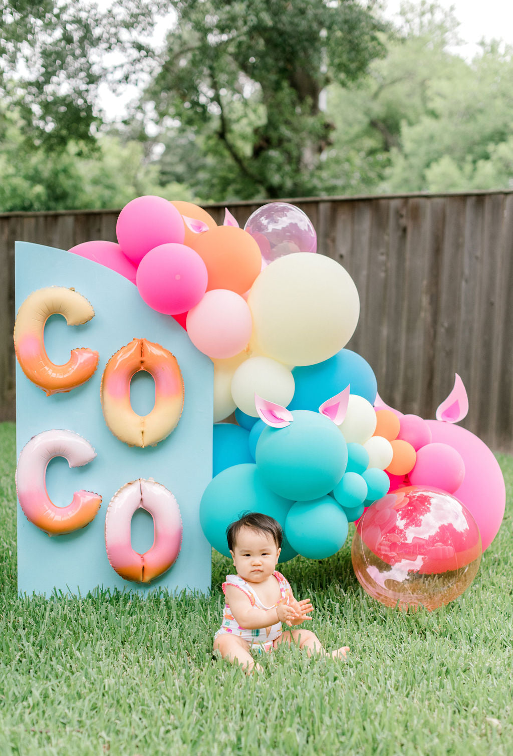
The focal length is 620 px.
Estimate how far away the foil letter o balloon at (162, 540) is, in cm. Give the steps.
Edge pixels: (143, 479), (143, 582)
True size ≈ 39.2 cm
Apparent size = 582 − 479 = 103 px
Depth = focal length × true size ÷ apparent size = 620 × 39.2 ÷ 103 = 236.0 cm
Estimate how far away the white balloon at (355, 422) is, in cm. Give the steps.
Edge pixels: (357, 395), (357, 443)
True size ≈ 18.5 cm
Apparent size = 443 − 395 = 48 px
Depth = focal length × true size ÷ apparent size = 620 × 18.5 ÷ 48 = 239.0 cm
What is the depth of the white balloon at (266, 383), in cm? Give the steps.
Edge pixels: (230, 387), (294, 387)
True size ≈ 24.3 cm
Apparent size = 294 − 230 = 64 px
Depth = focal length × true size ÷ apparent size = 620 × 24.3 ÷ 64 = 235.4 cm
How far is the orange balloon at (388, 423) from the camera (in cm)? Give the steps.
Edge pixels: (387, 409), (387, 440)
True size ≈ 12.6 cm
Apparent size = 440 − 409 = 31 px
Depth = focal length × true size ÷ apparent size = 620 × 12.6 ÷ 31 = 252.0 cm
